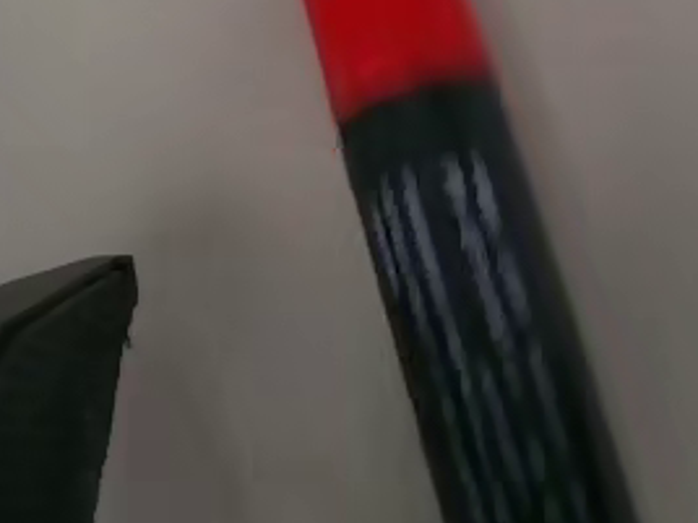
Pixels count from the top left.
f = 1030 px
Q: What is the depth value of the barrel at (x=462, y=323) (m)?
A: It's about 0.102 m away.
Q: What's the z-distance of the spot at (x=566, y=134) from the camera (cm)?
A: That's 11.6 cm.
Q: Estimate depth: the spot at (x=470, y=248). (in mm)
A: About 104 mm.
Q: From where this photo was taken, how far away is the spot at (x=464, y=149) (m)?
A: Looks like 0.106 m.
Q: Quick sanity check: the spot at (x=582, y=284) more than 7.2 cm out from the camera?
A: Yep
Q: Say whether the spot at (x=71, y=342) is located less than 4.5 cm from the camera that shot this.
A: Nope
